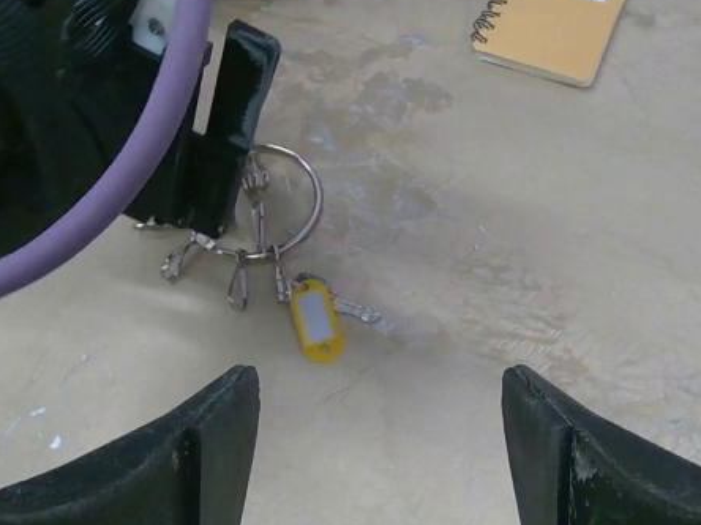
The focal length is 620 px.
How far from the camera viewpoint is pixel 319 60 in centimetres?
43.9

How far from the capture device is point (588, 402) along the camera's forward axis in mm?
309

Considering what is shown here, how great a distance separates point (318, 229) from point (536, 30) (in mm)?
202

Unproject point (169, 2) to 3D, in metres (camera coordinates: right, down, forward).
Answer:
(-0.064, -0.092, 0.229)

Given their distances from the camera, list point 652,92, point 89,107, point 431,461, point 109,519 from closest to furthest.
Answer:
1. point 109,519
2. point 89,107
3. point 431,461
4. point 652,92

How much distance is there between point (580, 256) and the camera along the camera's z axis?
349 mm

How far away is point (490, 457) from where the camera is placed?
0.986ft

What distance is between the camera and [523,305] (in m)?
0.338

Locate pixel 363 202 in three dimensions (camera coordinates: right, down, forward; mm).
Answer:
(9, -36, 380)

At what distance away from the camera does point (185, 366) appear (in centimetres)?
34.1

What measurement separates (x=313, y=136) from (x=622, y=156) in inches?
7.64

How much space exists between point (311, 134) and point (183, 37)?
287 mm

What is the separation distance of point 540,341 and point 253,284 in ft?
0.539

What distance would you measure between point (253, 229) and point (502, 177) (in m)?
0.154

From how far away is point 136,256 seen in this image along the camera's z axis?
1.240 feet

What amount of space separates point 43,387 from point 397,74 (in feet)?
0.954

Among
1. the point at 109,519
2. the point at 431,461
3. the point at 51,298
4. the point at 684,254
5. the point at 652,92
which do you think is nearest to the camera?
the point at 109,519

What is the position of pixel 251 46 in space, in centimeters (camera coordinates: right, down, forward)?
(-3.9, -8.6, 25.6)

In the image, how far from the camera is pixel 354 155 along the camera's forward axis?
398 mm

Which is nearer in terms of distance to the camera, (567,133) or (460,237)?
(460,237)

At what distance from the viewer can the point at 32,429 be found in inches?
13.08

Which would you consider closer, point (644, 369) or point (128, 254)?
point (644, 369)

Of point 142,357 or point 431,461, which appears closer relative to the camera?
point 431,461
